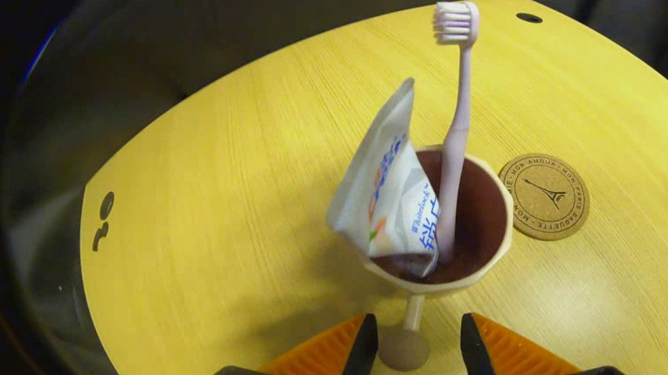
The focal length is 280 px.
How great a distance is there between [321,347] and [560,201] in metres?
0.217

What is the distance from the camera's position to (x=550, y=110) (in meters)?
0.222

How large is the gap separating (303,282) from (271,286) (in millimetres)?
30

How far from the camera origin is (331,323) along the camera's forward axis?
0.188 m

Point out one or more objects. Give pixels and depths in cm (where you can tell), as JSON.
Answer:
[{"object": "toothpaste", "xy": [384, 189]}, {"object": "wooden desktop", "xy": [213, 198], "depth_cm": 28.2}, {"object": "cup", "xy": [464, 241]}, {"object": "coaster", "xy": [545, 196], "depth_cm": 18.2}]

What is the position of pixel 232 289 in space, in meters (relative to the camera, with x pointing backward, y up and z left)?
(-0.226, -0.099, 0.097)

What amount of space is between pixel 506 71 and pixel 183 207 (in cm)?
42.1

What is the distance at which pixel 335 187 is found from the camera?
245mm

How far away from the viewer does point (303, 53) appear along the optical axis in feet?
1.242

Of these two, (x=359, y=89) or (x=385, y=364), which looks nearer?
(x=385, y=364)

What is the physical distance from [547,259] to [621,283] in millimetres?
80

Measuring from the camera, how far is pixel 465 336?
113mm

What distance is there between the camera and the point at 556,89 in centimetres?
23.3

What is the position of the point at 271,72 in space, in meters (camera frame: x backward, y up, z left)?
(-0.372, 0.185, 0.102)

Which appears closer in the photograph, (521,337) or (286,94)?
(521,337)

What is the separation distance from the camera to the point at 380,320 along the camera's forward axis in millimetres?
179

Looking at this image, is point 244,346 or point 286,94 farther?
point 286,94

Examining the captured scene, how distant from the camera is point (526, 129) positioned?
0.219 m
